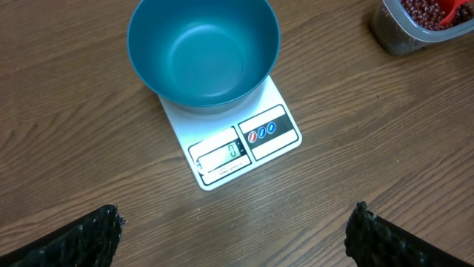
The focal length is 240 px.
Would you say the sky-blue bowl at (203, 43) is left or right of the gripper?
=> Left.
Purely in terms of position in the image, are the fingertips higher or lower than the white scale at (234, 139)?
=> Lower.
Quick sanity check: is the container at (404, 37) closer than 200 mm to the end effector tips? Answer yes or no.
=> No.
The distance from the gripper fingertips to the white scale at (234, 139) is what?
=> About 226 mm.
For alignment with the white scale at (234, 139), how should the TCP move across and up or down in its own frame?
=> 5 mm left; 75 mm down.
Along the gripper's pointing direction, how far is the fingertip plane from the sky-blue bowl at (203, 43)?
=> About 277 mm.
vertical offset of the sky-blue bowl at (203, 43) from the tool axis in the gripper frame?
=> 39 mm up.
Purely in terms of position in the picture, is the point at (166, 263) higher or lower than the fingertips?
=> Lower.
